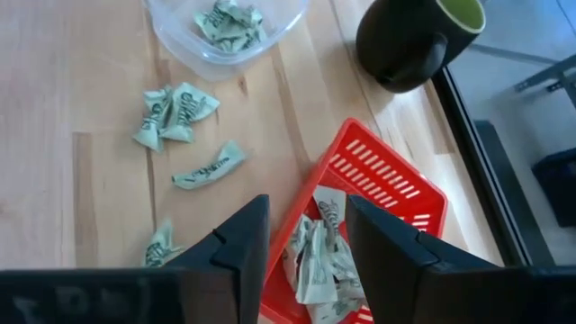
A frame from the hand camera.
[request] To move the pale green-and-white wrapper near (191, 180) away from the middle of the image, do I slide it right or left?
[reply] left
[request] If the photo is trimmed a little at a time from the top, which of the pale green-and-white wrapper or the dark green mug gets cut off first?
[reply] the dark green mug
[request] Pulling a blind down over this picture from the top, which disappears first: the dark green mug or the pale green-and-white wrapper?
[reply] the dark green mug
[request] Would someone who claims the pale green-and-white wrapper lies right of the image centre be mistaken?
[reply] yes
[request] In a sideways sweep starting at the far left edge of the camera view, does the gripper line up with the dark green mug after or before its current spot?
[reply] after
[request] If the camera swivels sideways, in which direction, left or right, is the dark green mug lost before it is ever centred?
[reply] left
